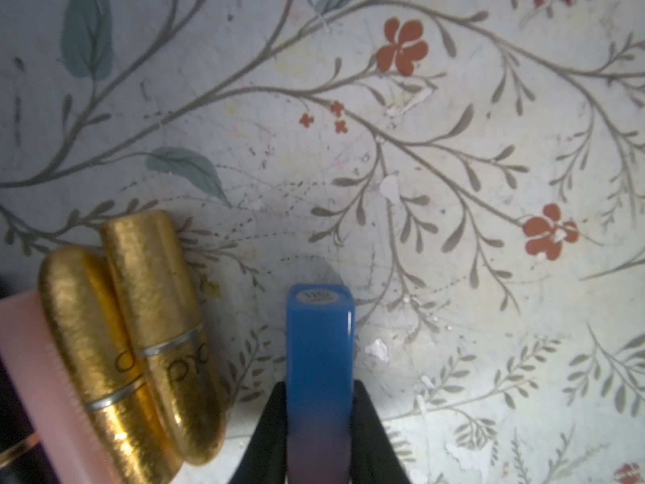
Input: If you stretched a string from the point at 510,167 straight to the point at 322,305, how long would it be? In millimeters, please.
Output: 74 millimeters
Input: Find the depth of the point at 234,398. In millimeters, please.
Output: 95 millimeters
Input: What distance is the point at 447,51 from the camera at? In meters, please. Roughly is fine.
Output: 0.08 meters
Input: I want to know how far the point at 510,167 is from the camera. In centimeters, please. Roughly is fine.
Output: 9 centimeters
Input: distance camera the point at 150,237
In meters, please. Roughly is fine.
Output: 0.07 meters
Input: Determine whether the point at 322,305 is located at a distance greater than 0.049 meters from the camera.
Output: Yes
